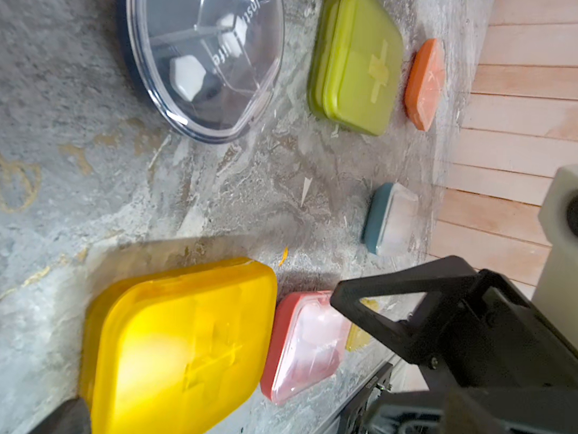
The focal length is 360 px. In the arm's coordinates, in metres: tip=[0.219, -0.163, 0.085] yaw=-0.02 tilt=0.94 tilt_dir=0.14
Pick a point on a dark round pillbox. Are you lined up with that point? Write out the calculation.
Dark round pillbox: pixel (204, 14)
Spot straight below the gripper: (140, 330)
Offset right in the picture ≈ 0.044 m
Offset up in the picture ≈ 0.097 m
Picture right, in the arm's axes = (cos(yaw), sin(yaw)) = (cos(-0.02), sin(-0.02)) = (1.000, -0.020)
Picture up, in the arm's axes = (-sin(yaw), cos(yaw)) = (0.020, 1.000)
Move = offset right × picture right + offset up × picture up = 0.044 × (1.000, -0.020) + 0.097 × (0.020, 1.000) = (0.046, 0.096) m
New position = tip + move = (0.219, -0.163) + (0.046, 0.096) = (0.265, -0.067) m
Distance to move = √(0.046² + 0.096²) = 0.106 m
Lined up (within 0.02 m)? 0.106 ≥ 0.02, so no
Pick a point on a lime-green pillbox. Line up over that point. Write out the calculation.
Lime-green pillbox: pixel (357, 61)
Spot straight below the gripper: (140, 330)
Offset right in the picture ≈ 0.151 m
Offset up in the picture ≈ 0.083 m
Picture right, in the arm's axes = (cos(yaw), sin(yaw)) = (cos(-0.02), sin(-0.02)) = (1.000, -0.020)
Picture up, in the arm's axes = (-sin(yaw), cos(yaw)) = (0.020, 1.000)
Move = offset right × picture right + offset up × picture up = 0.151 × (1.000, -0.020) + 0.083 × (0.020, 1.000) = (0.153, 0.080) m
New position = tip + move = (0.219, -0.163) + (0.153, 0.080) = (0.372, -0.083) m
Distance to move = √(0.153² + 0.080²) = 0.173 m
Lined up before moving (within 0.02 m)? 0.173 ≥ 0.02, so no
